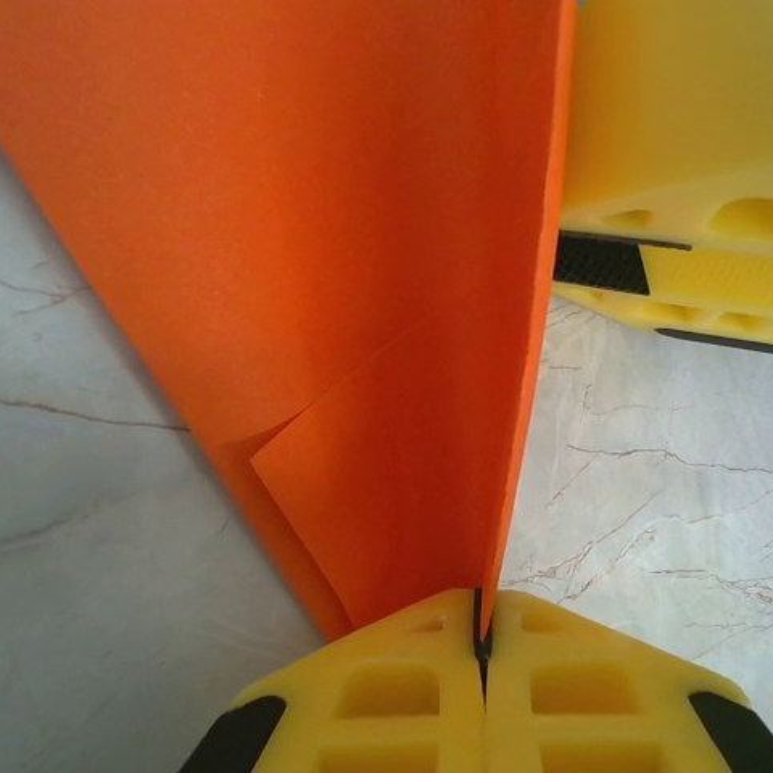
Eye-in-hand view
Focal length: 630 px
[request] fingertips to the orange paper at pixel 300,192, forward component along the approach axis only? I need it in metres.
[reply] 0.020 metres
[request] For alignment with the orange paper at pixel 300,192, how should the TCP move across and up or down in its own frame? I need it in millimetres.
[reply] left: 25 millimetres and up: 59 millimetres
